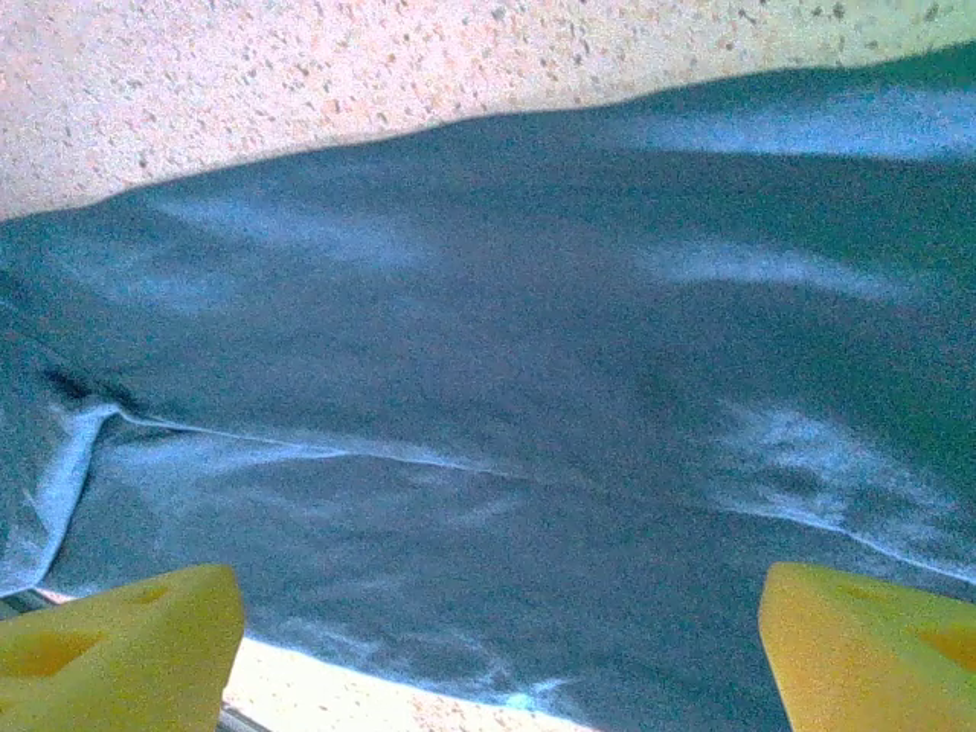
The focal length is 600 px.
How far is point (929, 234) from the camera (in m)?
0.139
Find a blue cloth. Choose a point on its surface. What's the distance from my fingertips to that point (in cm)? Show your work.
Where the fingertips would meet: pixel (499, 593), depth: about 9.3 cm
Blue cloth: pixel (504, 351), depth: about 20.0 cm
Forward = object depth - fingertip depth = 20.0 - 9.3 = 10.7 cm
Right of the fingertips: about 0.3 cm
Down from the fingertips: about -4.1 cm
Distance = sqrt(forward^2 + right^2 + down^2) = sqrt(10.7^2 + 0.3^2 + (-4.1)^2) = 11.5 cm
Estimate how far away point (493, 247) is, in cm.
19.6
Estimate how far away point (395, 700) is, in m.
0.254
